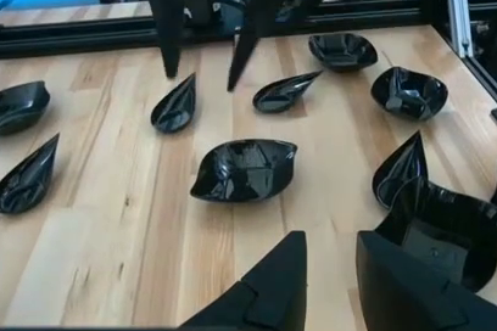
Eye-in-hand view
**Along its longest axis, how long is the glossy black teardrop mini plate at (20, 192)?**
0.071 m

